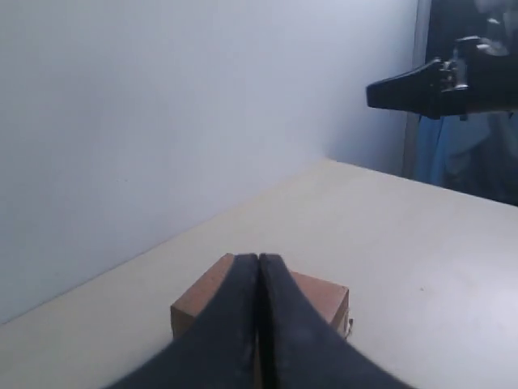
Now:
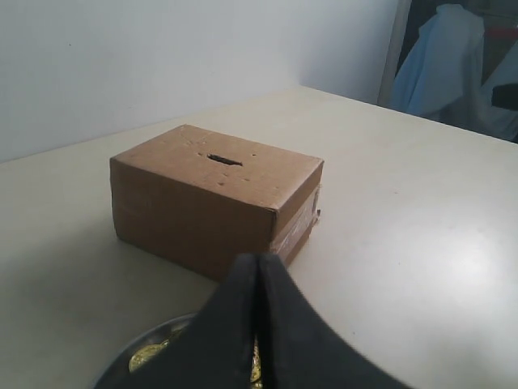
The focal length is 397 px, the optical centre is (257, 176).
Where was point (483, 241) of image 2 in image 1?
[507, 340]
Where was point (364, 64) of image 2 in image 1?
[386, 123]
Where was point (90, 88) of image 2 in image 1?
[143, 210]
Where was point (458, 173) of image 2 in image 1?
[483, 256]
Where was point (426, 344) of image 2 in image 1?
out of view
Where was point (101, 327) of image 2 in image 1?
out of view
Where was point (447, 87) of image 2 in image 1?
[475, 125]
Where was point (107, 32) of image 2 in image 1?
[154, 162]
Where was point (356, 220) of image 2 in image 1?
[387, 326]
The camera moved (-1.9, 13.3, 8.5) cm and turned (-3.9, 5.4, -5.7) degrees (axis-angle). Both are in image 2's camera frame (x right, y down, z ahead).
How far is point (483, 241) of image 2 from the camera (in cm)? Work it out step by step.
Match in image 1: (507, 340)
Lens distortion: small
Corrected for the turn = (507, 340) rotated by (3.9, -5.4, 5.7) degrees = (437, 322)
Shift in y = 322 - 241 = 81 px
Pixels from centre = 322 - 176 = 146 px
Depth = (focal length * move down - pixels from centre * move ahead) / shift = (397 * 13.3 - 146 * 8.5) / 81 = (5280.1 - 1241) / 81 = 4039.1 / 81 = 49.9 cm
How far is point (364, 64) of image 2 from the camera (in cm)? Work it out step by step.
Match in image 1: (386, 123)
Lens distortion: small
Corrected for the turn = (386, 123) rotated by (3.9, -5.4, 5.7) degrees = (353, 108)
Shift in y = 108 - 64 = 44 px
Pixels from centre = 108 - 176 = -68 px
Depth = (focal length * move down - pixels from centre * move ahead) / shift = (397 * 13.3 - (-68) * 8.5) / 44 = (5280.1 - (-578)) / 44 = 5858.1 / 44 = 133.1 cm
